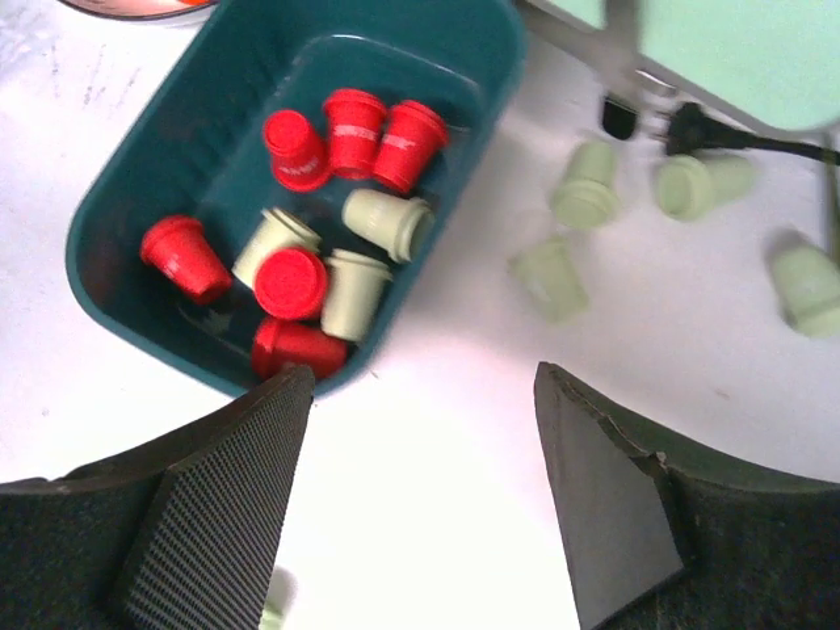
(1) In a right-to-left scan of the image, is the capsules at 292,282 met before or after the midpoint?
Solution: After
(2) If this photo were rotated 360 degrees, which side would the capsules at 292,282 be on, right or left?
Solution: Left
